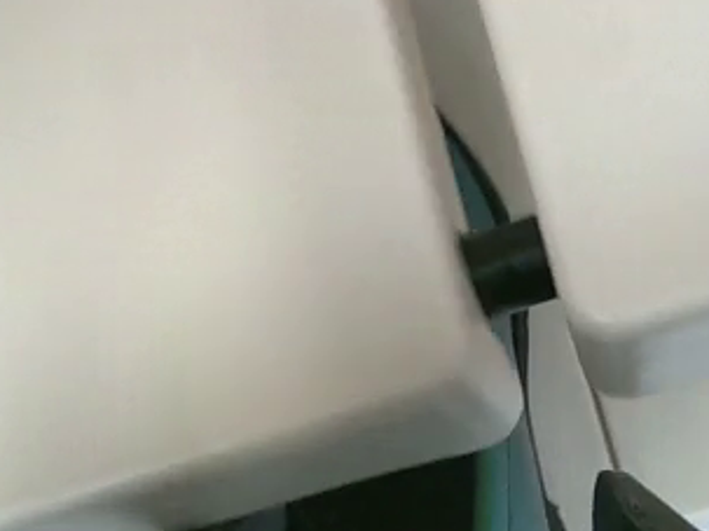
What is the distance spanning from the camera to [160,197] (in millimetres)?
99

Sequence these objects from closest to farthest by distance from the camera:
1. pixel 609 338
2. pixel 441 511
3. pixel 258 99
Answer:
pixel 609 338, pixel 258 99, pixel 441 511

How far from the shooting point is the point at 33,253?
102 mm

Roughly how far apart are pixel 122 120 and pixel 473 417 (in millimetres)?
51

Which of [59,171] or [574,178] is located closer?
[574,178]

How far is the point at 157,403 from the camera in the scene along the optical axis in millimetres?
90

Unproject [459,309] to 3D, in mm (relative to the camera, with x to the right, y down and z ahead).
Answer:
(10, 4, 83)

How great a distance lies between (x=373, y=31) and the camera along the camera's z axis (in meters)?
0.097

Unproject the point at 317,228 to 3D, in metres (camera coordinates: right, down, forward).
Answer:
(-0.003, -0.003, 0.091)

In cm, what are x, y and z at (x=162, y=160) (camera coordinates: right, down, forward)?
(-2.0, -1.1, 10.1)

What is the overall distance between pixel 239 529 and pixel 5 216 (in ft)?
0.156

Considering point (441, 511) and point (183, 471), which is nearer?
point (183, 471)

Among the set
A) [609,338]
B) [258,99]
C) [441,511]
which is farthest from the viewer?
[441,511]

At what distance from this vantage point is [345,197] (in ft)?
0.298

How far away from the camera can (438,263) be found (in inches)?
3.33

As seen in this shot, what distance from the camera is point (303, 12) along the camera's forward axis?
0.101m

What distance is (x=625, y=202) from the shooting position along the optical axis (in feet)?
0.263

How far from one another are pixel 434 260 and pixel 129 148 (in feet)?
0.125

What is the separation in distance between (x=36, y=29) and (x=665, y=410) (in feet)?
0.712

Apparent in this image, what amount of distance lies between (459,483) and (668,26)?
0.123 m

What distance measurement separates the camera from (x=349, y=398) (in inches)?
3.27

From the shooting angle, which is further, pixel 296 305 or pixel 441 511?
pixel 441 511

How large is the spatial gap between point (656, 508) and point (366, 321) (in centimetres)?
6.0
